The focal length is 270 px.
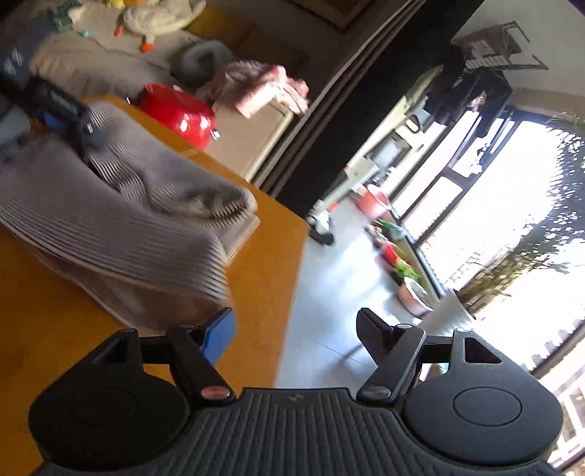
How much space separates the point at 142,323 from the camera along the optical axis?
0.16 m

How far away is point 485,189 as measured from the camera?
222.3 centimetres

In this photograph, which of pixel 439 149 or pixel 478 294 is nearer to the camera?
pixel 478 294

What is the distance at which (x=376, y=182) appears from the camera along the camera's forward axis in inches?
151.62

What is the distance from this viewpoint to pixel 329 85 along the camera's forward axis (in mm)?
923

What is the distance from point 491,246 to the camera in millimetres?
1898

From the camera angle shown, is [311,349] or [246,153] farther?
[311,349]

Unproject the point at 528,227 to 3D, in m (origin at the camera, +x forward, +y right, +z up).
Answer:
(1.349, 1.582, 0.140)

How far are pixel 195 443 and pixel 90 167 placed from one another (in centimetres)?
29.7

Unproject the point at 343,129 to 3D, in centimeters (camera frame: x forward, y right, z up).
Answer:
(128.2, 24.5, 59.7)

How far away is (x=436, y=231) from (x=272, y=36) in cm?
244.2

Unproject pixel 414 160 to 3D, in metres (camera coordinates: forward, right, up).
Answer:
(3.701, 1.793, 1.308)

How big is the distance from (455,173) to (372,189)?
3.826 ft

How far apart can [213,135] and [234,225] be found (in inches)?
21.38

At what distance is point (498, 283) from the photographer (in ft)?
4.42

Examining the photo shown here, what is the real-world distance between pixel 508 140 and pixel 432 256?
1.58 meters

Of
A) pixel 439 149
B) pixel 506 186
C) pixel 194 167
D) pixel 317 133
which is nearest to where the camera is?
pixel 194 167

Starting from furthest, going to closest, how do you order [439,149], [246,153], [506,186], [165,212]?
[439,149] > [506,186] > [246,153] > [165,212]

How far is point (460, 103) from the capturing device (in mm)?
2057

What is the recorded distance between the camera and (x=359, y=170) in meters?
1.71

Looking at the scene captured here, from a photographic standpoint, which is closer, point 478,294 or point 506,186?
point 478,294

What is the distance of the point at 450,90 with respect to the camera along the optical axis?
2076 mm

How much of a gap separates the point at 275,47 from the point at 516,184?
2293mm
